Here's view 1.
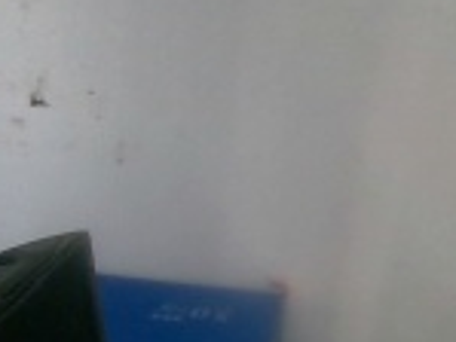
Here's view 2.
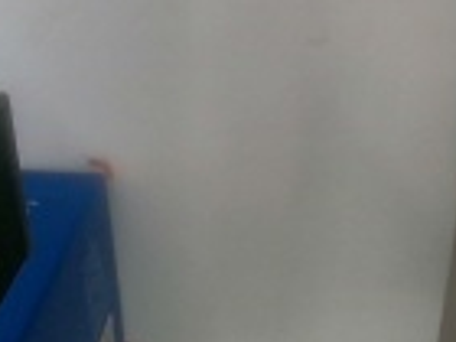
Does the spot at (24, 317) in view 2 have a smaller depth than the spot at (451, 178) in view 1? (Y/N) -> Y
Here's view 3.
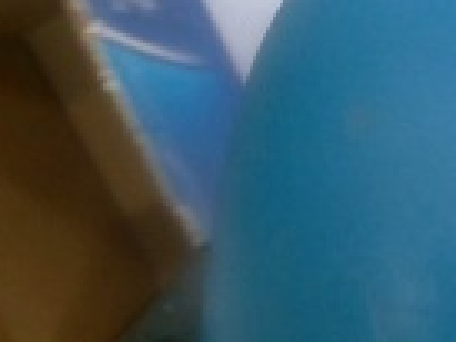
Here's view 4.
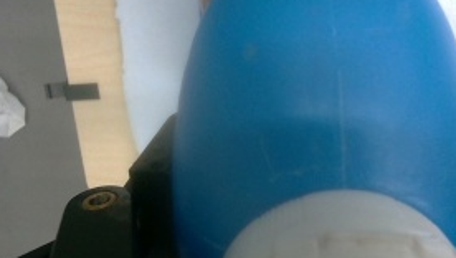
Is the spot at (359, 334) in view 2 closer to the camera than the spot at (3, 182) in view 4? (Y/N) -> Y
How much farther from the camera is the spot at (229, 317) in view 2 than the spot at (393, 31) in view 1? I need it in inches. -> 1.9 in
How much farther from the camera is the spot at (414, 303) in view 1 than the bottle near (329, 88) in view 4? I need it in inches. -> 9.2 in
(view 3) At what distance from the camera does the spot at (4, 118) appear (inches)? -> ~14.3 in
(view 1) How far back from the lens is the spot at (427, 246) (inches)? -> ~11.5 in
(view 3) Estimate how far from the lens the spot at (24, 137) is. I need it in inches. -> ~14.6 in
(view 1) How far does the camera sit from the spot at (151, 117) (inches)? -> ~12.0 in
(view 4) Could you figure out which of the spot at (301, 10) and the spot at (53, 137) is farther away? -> The spot at (53, 137)
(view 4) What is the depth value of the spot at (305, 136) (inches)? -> ~2.6 in
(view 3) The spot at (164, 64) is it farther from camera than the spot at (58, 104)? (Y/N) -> N
